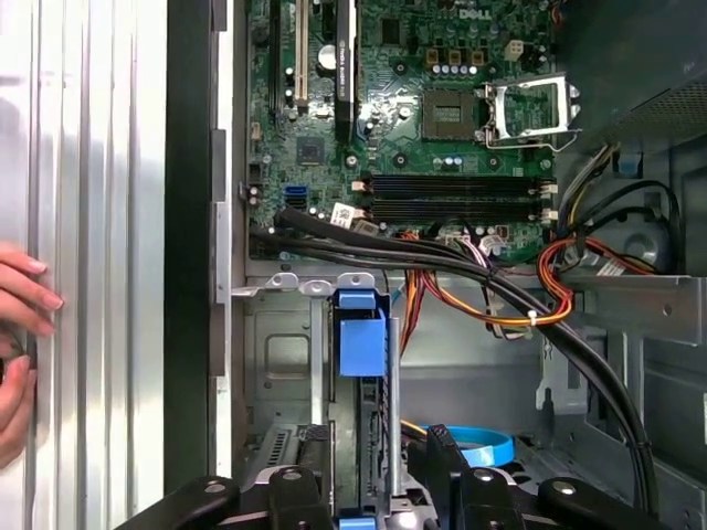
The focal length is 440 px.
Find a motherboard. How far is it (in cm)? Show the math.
Pixel: (369, 109)
Opposite edges: (250, 124), (527, 131)
Span in pixels = sqrt((527 - 250)^2 + (131 - 124)^2) = 277 px
Physical span: about 22.0 cm
Distance = focal length * physical span / span in pixels = 440 * 22.0 / 277 = 34.9 cm
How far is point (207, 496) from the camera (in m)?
0.10
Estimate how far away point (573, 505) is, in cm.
9.6
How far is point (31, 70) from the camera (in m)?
0.35
